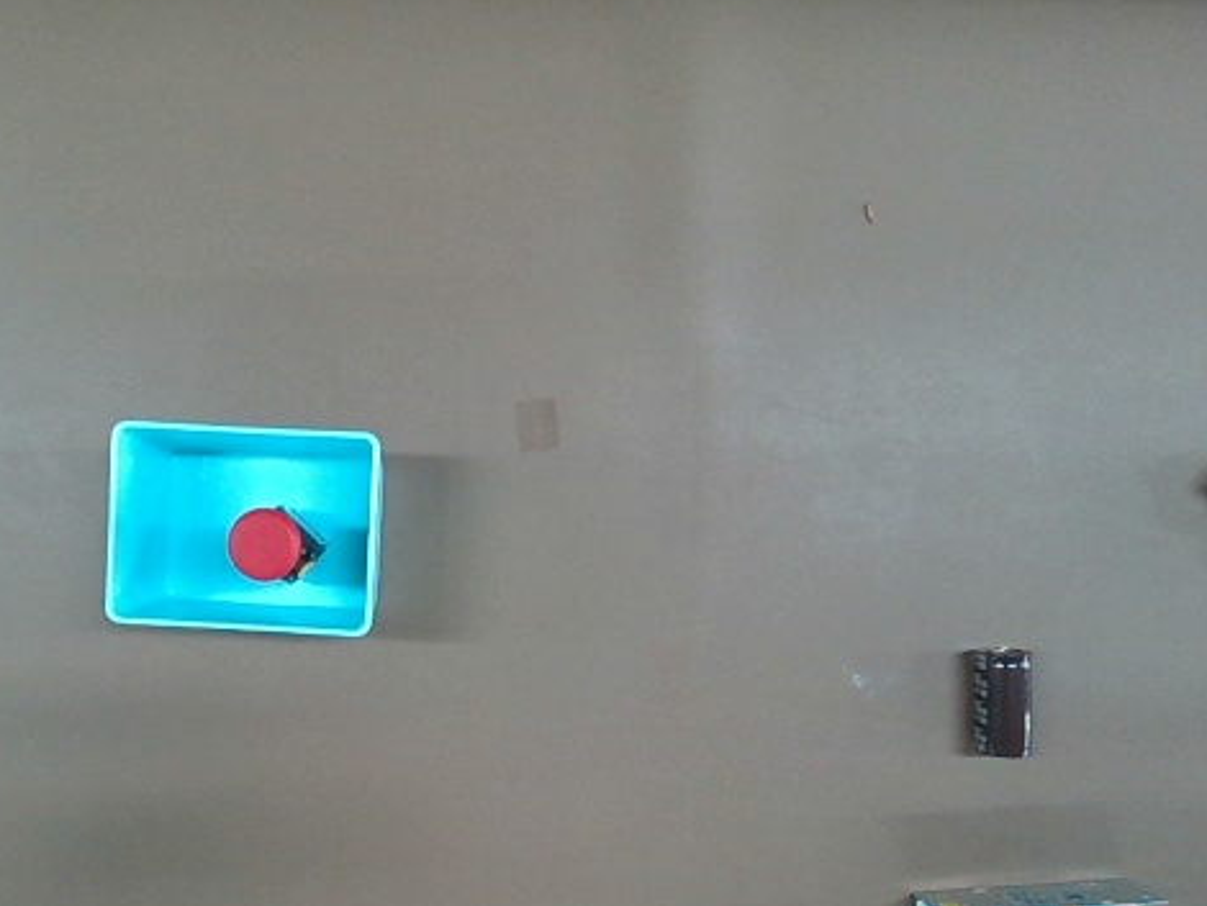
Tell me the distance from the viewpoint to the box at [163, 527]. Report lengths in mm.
577 millimetres
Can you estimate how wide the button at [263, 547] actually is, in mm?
44 millimetres
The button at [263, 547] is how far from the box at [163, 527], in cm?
9.7 centimetres
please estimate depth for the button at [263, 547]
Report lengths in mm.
513 millimetres
